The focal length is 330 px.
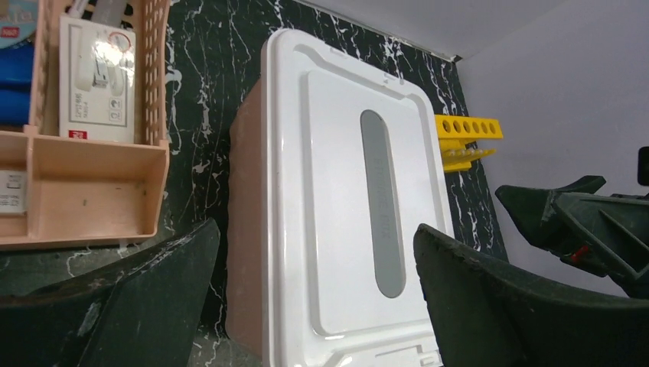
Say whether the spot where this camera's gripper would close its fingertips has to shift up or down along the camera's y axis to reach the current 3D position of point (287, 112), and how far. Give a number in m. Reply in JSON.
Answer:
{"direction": "up", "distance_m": 0.077}

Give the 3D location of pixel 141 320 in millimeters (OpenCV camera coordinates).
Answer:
(-47, 36, 87)

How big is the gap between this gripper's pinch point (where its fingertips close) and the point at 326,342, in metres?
0.123

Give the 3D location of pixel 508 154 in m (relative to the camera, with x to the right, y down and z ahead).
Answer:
(0.429, -0.074, 0.742)

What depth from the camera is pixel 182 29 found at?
39.2cm

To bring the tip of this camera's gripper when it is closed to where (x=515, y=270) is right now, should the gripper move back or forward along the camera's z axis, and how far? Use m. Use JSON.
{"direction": "back", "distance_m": 0.058}

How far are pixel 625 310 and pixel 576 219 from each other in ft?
0.899

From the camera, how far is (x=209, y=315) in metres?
0.326

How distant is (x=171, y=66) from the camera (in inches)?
14.59

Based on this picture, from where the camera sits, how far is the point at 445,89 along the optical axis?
2.442 ft

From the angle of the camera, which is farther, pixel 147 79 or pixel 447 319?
pixel 147 79

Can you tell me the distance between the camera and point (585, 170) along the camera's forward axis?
632 mm

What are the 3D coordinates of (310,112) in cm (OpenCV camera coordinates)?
(-0.7, -6.3, 28.0)

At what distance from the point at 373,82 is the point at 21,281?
34.7cm

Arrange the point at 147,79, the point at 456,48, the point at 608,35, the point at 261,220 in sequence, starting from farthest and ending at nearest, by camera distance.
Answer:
1. the point at 456,48
2. the point at 608,35
3. the point at 147,79
4. the point at 261,220

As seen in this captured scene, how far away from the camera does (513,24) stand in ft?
2.379

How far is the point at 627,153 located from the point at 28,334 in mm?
808

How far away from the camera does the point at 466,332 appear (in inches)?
3.74

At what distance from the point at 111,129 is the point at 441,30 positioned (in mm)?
678

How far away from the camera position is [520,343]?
69 millimetres

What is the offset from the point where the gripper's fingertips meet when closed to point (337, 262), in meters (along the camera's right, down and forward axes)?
(0.016, 0.040, 0.108)

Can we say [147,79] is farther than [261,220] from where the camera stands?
Yes

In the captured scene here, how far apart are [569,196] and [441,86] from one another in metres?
0.531

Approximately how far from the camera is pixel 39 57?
0.222 m

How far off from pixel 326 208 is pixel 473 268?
0.177 metres

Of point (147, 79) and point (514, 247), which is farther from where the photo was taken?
point (514, 247)

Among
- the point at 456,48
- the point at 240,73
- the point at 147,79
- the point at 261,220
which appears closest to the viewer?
the point at 261,220
